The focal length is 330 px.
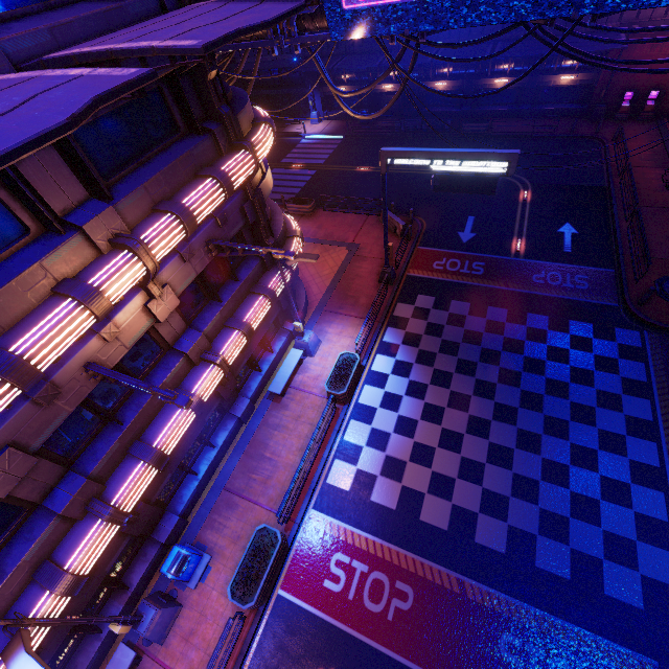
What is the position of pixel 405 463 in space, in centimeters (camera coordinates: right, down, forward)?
(277, 506, 1311)

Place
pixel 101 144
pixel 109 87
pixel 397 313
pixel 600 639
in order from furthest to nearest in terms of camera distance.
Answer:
pixel 397 313 > pixel 600 639 > pixel 101 144 > pixel 109 87

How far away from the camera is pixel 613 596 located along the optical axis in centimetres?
987

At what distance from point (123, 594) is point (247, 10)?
15934mm

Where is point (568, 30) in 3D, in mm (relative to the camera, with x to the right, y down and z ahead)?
(7214, -9376, 10328)

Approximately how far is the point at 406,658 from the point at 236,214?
14824 millimetres

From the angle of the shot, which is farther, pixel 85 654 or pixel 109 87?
pixel 85 654

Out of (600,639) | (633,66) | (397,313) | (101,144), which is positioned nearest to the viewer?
(101,144)

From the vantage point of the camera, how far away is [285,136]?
1436 inches

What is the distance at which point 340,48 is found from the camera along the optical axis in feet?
104

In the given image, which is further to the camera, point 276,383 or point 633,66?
point 633,66

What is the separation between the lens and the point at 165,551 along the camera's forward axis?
1209 cm

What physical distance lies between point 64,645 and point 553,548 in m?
15.3

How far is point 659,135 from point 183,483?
38502mm

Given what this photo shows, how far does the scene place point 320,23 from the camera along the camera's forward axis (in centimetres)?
1290

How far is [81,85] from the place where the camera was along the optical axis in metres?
3.70

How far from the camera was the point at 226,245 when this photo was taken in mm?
10414

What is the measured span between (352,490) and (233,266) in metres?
9.84

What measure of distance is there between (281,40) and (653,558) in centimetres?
2216

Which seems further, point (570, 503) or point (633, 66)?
point (633, 66)

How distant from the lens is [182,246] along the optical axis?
990cm

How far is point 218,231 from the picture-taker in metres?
11.2

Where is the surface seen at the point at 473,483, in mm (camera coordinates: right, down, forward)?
(5098, 5483, 12312)
